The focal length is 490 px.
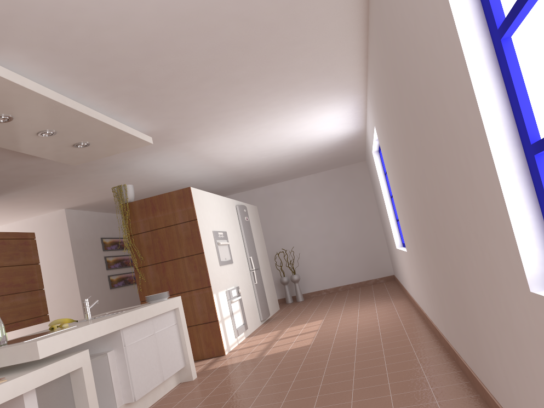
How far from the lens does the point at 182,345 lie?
15.2 feet

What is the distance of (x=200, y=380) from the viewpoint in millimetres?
4538

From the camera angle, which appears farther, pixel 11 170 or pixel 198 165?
pixel 198 165

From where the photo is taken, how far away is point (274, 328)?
6815 mm

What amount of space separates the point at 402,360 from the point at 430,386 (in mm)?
728

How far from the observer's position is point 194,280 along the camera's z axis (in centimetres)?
567

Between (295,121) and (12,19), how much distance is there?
12.0 feet

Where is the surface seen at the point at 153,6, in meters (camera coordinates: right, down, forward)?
(-0.68, -1.12, 2.76)

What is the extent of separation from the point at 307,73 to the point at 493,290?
119 inches

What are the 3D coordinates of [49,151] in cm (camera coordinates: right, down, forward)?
(-204, -48, 444)

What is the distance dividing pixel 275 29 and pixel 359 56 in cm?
113

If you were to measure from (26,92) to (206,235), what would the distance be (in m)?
3.11

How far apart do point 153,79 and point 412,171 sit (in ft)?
6.74

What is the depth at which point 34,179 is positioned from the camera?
5806mm

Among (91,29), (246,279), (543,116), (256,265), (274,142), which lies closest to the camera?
(543,116)

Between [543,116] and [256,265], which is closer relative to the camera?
[543,116]

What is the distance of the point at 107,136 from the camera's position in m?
4.40

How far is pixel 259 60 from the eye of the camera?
384cm

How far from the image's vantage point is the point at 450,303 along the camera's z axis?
2942mm

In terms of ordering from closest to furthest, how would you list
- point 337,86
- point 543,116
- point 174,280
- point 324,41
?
point 543,116 < point 324,41 < point 337,86 < point 174,280

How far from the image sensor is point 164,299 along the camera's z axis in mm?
4573

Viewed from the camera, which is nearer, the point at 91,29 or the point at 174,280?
the point at 91,29

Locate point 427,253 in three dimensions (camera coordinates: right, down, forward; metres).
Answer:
(1.11, 0.36, 3.48)
